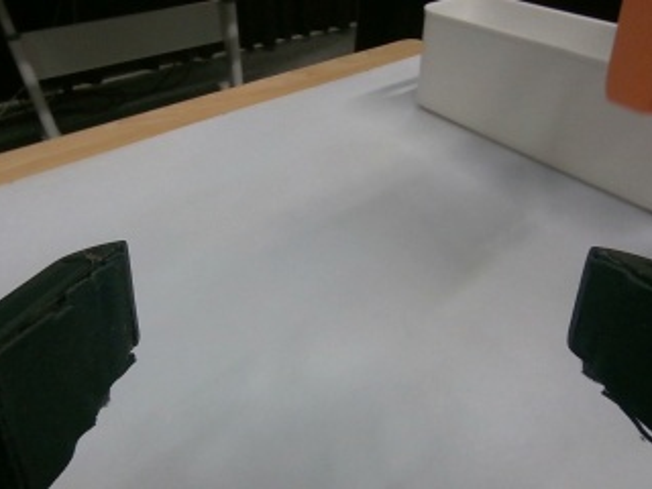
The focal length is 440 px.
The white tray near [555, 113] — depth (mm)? 357mm.
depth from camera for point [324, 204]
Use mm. 337mm.
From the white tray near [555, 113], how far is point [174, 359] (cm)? 33.5cm.
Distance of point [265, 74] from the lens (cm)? 215.3cm.
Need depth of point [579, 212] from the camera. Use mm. 338mm.
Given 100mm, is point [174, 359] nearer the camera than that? No.
